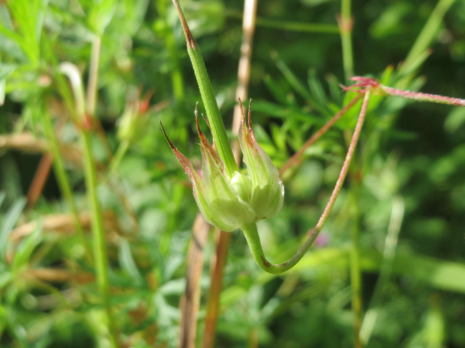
The physical width of the green seed capsule at pixel (235, 188) comes out to 0.9cm.
Measured along its longest side, the green seed capsule at pixel (235, 188) is about 1.4cm.
The Euclidean distance from the green seed capsule at pixel (235, 188) to the thin plant stalk at pixel (316, 230) measures 0.9cm.
